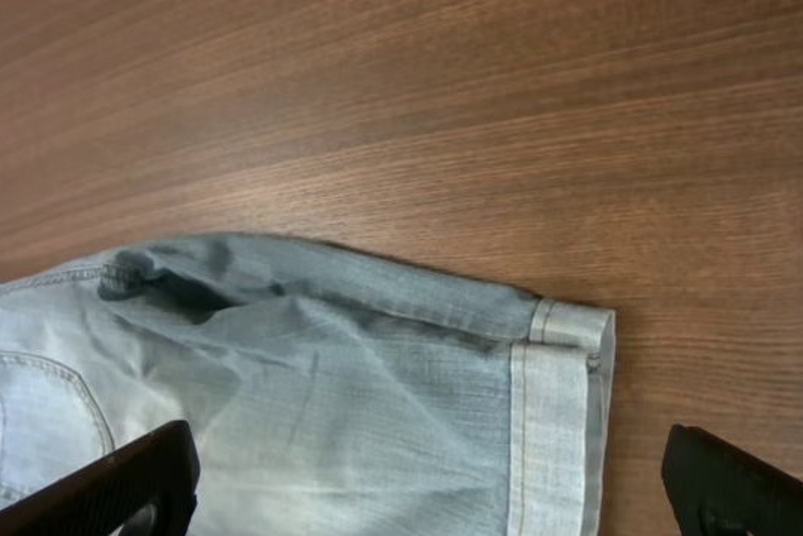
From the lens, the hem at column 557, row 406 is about twenty-two centimetres away.
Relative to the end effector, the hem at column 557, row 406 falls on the right.
